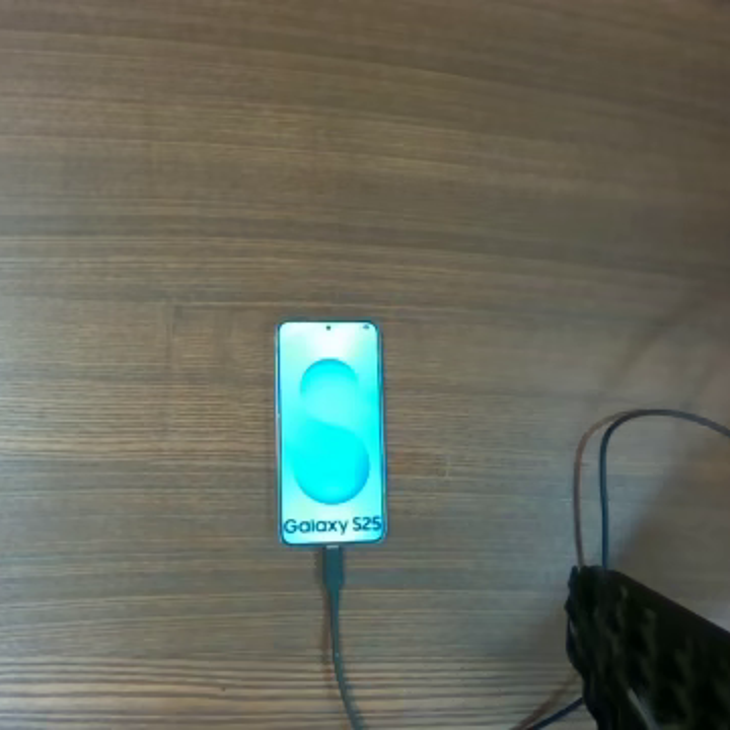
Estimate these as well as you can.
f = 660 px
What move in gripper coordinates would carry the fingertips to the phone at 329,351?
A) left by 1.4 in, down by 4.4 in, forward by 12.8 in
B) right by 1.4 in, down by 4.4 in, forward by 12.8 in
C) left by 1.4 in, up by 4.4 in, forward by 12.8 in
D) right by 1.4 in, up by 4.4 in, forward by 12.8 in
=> B
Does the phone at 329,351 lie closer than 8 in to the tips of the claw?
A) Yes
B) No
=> B
